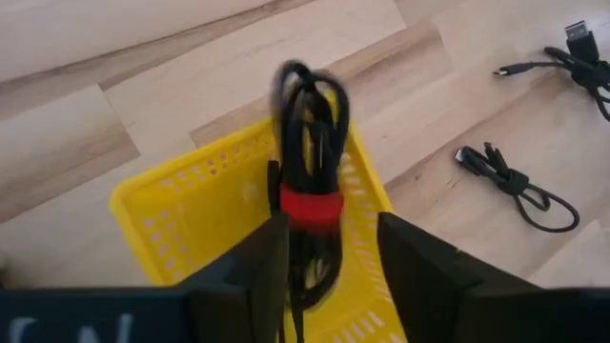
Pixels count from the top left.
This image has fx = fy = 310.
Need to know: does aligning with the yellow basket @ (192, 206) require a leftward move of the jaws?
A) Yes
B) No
A
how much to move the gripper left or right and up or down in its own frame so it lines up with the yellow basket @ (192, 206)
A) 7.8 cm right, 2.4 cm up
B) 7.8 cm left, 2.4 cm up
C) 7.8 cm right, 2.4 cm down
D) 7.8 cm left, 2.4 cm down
D
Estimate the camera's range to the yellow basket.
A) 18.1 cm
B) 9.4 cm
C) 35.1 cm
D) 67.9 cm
A
